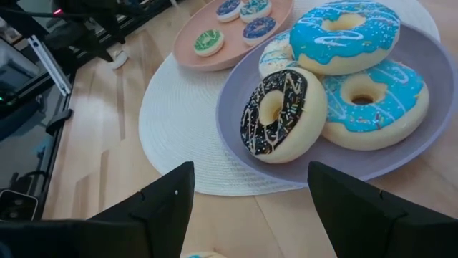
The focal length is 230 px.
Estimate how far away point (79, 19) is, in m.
0.398
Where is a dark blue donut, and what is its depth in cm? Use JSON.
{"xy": [260, 27], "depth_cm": 31.1}
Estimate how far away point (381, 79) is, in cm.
17.6
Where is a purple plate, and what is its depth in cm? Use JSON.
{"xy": [418, 51], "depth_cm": 19.4}
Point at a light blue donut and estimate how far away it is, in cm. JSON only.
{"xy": [365, 118], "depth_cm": 16.3}
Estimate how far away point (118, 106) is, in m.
0.390
